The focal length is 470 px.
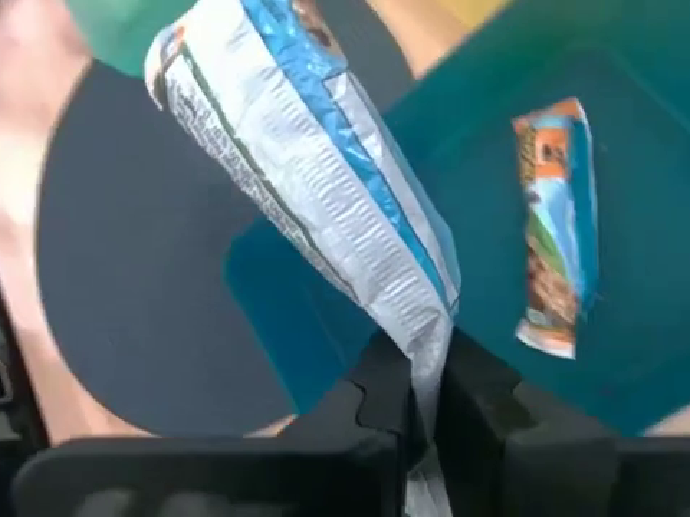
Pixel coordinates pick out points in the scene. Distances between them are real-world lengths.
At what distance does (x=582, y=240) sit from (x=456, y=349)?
0.581 feet

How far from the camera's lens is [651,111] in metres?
0.23

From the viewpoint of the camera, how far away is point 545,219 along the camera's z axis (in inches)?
8.90

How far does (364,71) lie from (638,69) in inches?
6.63

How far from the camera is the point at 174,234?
0.38m

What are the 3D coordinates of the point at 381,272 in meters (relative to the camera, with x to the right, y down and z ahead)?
(0.007, 0.002, 0.083)

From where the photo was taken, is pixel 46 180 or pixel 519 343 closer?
pixel 519 343

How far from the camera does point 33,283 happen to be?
453mm

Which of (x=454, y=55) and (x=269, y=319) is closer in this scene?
(x=454, y=55)

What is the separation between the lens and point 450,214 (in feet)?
0.91

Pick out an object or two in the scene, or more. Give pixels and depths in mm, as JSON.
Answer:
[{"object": "blue-white granola bar", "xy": [312, 158], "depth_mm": 82}]

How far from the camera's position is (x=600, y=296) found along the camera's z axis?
0.777 feet

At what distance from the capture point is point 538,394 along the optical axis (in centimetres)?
6.5

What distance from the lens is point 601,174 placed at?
0.801 feet

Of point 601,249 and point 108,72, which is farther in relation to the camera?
point 108,72

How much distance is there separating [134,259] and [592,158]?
34.9 cm

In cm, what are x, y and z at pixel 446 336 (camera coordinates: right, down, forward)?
(1.9, 1.4, 8.4)

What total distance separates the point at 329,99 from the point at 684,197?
0.23m
